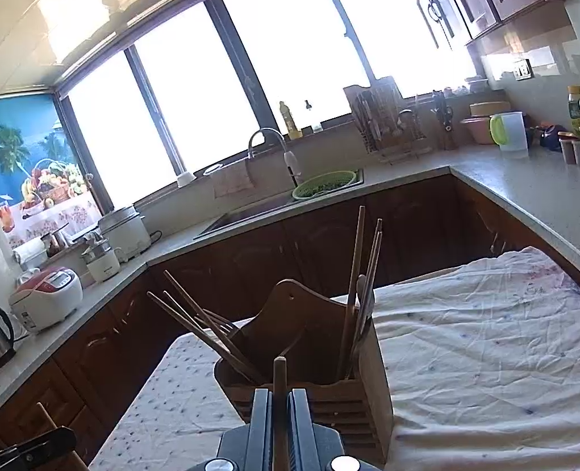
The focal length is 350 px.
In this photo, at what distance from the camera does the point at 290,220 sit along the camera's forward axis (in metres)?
1.412

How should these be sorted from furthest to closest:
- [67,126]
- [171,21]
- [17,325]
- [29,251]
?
[67,126]
[171,21]
[29,251]
[17,325]

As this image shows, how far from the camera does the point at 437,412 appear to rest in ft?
1.039

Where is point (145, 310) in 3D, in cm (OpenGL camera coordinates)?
(-67.2, -32.9, -150.0)

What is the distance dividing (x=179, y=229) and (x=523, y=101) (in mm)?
2076

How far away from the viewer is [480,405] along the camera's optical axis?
300mm

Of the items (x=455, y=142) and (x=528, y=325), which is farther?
(x=455, y=142)

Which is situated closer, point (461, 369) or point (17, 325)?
point (461, 369)

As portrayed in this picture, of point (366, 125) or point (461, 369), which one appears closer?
point (461, 369)

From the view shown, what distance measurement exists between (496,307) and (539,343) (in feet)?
0.343

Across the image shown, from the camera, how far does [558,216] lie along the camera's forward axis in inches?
20.50

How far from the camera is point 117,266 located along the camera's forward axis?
1.649m

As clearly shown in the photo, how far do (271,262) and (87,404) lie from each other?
0.943 m

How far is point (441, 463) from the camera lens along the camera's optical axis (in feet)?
0.834

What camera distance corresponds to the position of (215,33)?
1.901 meters

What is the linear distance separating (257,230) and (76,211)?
1.459 metres

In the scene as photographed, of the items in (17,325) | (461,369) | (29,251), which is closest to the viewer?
(461,369)

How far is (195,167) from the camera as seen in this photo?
2.210m

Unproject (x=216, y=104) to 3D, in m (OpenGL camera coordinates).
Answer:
(-0.440, 0.833, -2.059)

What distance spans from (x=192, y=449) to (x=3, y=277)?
5.100 ft

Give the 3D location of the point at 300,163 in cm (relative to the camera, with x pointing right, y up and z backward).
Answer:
(5.9, 38.5, -185.2)

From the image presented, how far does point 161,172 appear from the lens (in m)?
2.243

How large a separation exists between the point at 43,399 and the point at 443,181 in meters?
1.621
